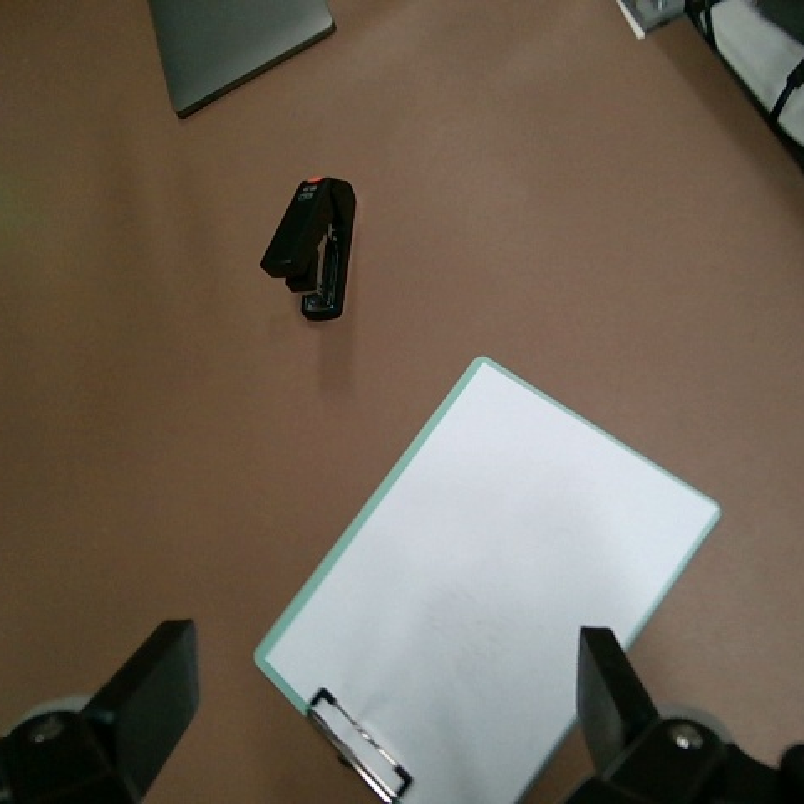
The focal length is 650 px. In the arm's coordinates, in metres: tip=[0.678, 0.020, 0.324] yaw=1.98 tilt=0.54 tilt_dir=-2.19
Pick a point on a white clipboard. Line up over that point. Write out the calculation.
White clipboard: pixel (520, 528)
Going straight down, the gripper lands at: (554, 632)
Offset right in the image ≈ -0.021 m
Offset up in the image ≈ 0.075 m
Image right, in the arm's axes = (cos(yaw), sin(yaw)) = (cos(1.98), sin(1.98)) = (-0.398, 0.917)
Image up, in the arm's axes = (-sin(yaw), cos(yaw)) = (-0.917, -0.398)
Move = offset right × image right + offset up × image up = -0.021 × (-0.398, 0.917) + 0.075 × (-0.917, -0.398) = (-0.060, -0.049) m
Goal = tip + move = (0.678, 0.020) + (-0.060, -0.049) = (0.618, -0.029) m
Length of the move = √((-0.060)² + (-0.049)²) = 0.077 m
Already lined up (within 0.02 m)? 0.077 ≥ 0.02, so no
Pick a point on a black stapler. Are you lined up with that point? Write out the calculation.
Black stapler: pixel (307, 255)
Going straight down, the gripper lands at: (554, 632)
Offset right in the image ≈ -0.173 m
Offset up in the image ≈ 0.300 m
Image right, in the arm's axes = (cos(yaw), sin(yaw)) = (cos(1.98), sin(1.98)) = (-0.398, 0.917)
Image up, in the arm's axes = (-sin(yaw), cos(yaw)) = (-0.917, -0.398)
Move = offset right × image right + offset up × image up = -0.173 × (-0.398, 0.917) + 0.300 × (-0.917, -0.398) = (-0.206, -0.278) m
Goal = tip + move = (0.678, 0.020) + (-0.206, -0.278) = (0.472, -0.258) m
Length of the move = √((-0.206)² + (-0.278)²) = 0.346 m
Lined up (within 0.02 m)? 0.346 ≥ 0.02, so no
